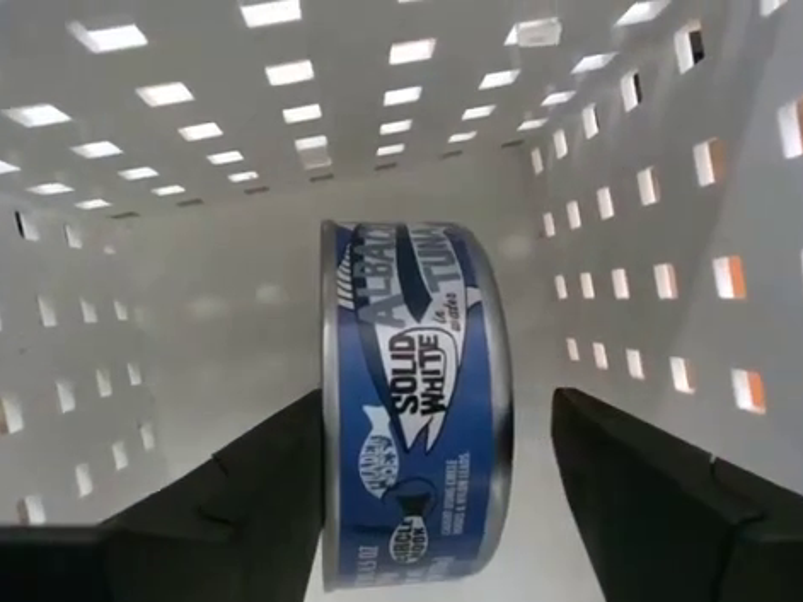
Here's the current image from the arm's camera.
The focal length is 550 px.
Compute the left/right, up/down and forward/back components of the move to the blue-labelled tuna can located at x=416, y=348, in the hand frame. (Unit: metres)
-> 0.007 m left, 0.018 m up, 0.012 m back
